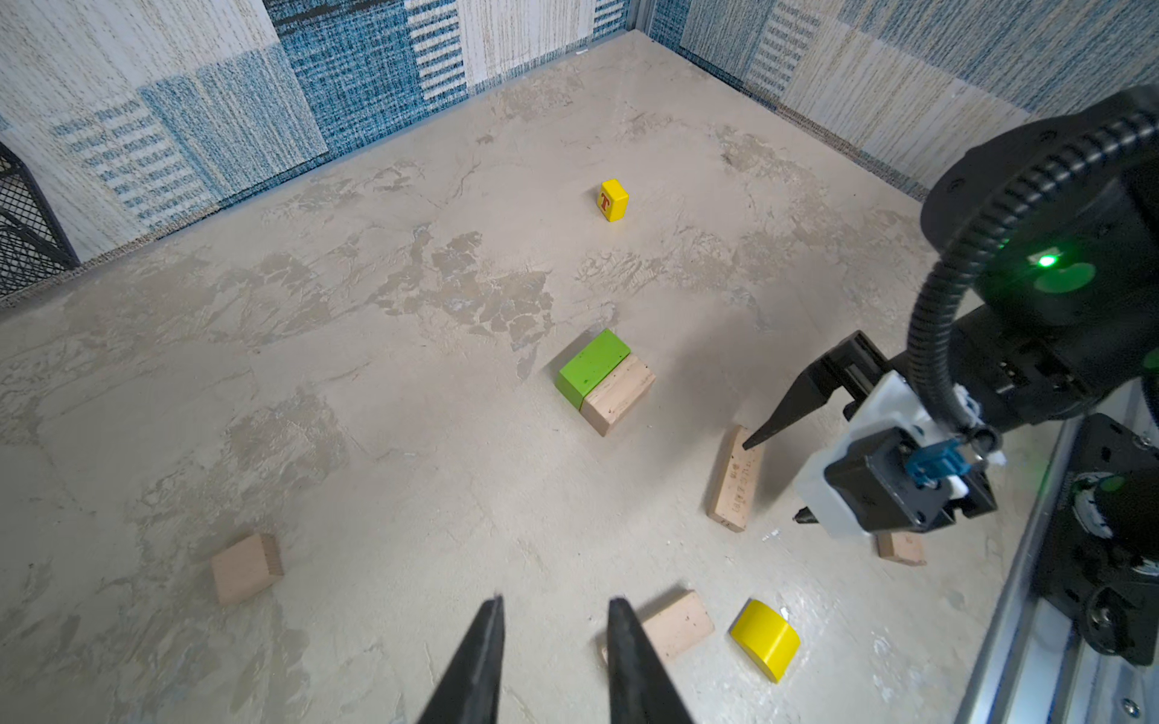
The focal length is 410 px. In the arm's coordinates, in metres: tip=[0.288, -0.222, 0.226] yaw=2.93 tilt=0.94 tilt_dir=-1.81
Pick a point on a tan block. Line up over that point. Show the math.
Tan block: at (617, 393)
Spot straight below the gripper: (539, 577)
Offset right in the picture ≈ 0.061 m
Offset up in the picture ≈ 0.122 m
Picture right, in the arm's axes = (cos(yaw), sin(yaw)) = (cos(2.93), sin(2.93)) = (-0.978, 0.210)
Picture up, in the arm's axes = (-sin(yaw), cos(yaw)) = (-0.210, -0.978)
Move = offset right × picture right + offset up × picture up = 0.061 × (-0.978, 0.210) + 0.122 × (-0.210, -0.978) = (-0.085, -0.107) m
New position = tip + move = (0.288, -0.222) + (-0.085, -0.107) = (0.203, -0.329) m
Length of the move = √((-0.085)² + (-0.107)²) = 0.137 m
Lined up to begin with (within 0.02 m)? 0.137 ≥ 0.02, so no
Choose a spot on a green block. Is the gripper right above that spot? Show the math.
Green block: at (605, 350)
Spot straight below the gripper: (539, 577)
Offset right in the picture ≈ 0.054 m
Offset up in the picture ≈ 0.160 m
Picture right, in the arm's axes = (cos(yaw), sin(yaw)) = (cos(2.93), sin(2.93)) = (-0.978, 0.210)
Picture up, in the arm's axes = (-sin(yaw), cos(yaw)) = (-0.210, -0.978)
Move = offset right × picture right + offset up × picture up = 0.054 × (-0.978, 0.210) + 0.160 × (-0.210, -0.978) = (-0.086, -0.145) m
New position = tip + move = (0.288, -0.222) + (-0.086, -0.145) = (0.202, -0.367) m
Length of the move = √((-0.086)² + (-0.145)²) = 0.169 m
Lined up (within 0.02 m)? 0.169 ≥ 0.02, so no
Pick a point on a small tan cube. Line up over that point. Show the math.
Small tan cube: at (247, 566)
Spot straight below the gripper: (539, 577)
Offset right in the picture ≈ -0.189 m
Offset up in the picture ≈ 0.007 m
Picture right, in the arm's axes = (cos(yaw), sin(yaw)) = (cos(2.93), sin(2.93)) = (-0.978, 0.210)
Picture up, in the arm's axes = (-sin(yaw), cos(yaw)) = (-0.210, -0.978)
Move = offset right × picture right + offset up × picture up = -0.189 × (-0.978, 0.210) + 0.007 × (-0.210, -0.978) = (0.183, -0.047) m
New position = tip + move = (0.288, -0.222) + (0.183, -0.047) = (0.471, -0.269) m
Length of the move = √(0.183² + (-0.047)²) = 0.189 m
Lined up to begin with (within 0.02 m)? 0.189 ≥ 0.02, so no
